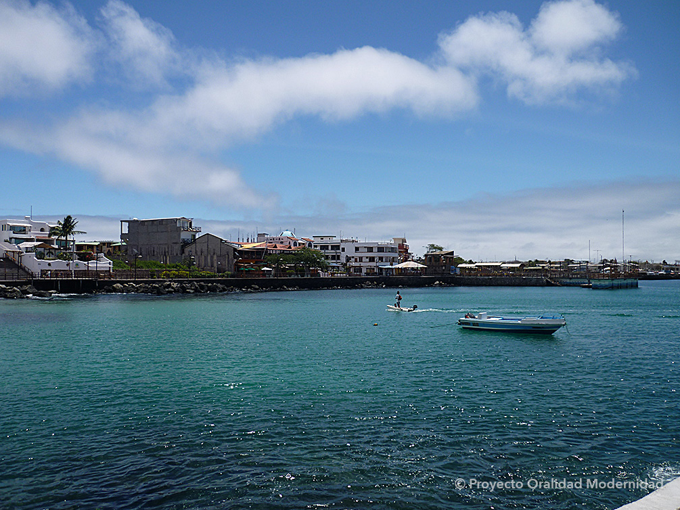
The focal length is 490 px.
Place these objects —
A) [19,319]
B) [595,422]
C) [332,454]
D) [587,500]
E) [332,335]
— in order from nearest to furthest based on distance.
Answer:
[587,500] < [332,454] < [595,422] < [332,335] < [19,319]

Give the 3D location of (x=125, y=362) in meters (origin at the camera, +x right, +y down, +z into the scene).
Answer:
(-10.80, 5.45, 24.41)

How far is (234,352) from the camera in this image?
28062 millimetres

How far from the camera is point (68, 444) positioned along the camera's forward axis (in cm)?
1346

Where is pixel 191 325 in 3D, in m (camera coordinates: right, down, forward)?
(-12.30, 5.87, 40.05)

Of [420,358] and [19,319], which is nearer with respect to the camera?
[420,358]

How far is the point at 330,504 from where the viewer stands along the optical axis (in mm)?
10216

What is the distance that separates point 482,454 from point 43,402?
15.2 meters

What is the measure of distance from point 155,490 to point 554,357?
2232 cm

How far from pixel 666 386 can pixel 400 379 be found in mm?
10679

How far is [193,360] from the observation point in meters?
25.4

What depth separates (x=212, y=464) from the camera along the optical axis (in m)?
12.2

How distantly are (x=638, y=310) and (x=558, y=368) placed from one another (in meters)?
38.2

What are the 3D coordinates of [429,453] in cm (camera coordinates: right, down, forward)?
(236, 526, 1279)

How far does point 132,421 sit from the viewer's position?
15.3 meters

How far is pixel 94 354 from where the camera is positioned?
26537 millimetres

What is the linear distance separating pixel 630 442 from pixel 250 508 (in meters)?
10.6

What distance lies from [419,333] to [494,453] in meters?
23.4

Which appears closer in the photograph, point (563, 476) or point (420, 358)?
point (563, 476)

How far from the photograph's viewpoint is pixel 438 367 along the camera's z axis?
23.6 m

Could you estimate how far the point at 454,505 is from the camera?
33.5 feet

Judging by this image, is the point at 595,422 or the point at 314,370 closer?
the point at 595,422

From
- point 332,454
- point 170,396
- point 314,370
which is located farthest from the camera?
point 314,370
